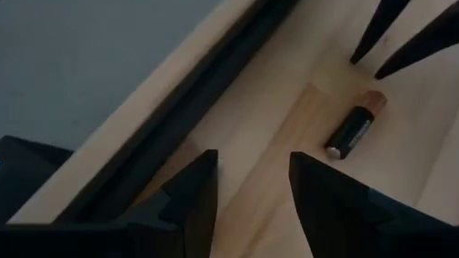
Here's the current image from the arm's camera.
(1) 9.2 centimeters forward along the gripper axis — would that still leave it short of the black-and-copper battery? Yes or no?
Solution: no
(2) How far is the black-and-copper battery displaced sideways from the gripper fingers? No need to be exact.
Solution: right by 6 centimeters
